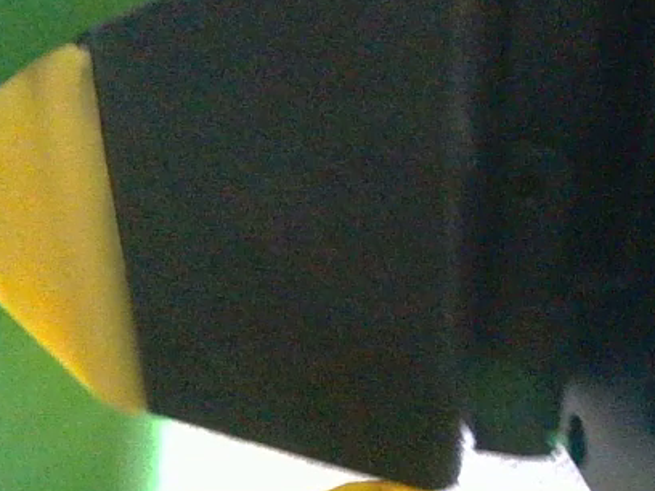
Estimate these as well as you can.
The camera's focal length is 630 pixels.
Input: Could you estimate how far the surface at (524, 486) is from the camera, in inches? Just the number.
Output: 8.9
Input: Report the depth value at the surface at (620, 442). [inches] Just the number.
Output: 2.5
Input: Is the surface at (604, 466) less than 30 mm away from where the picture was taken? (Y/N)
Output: N
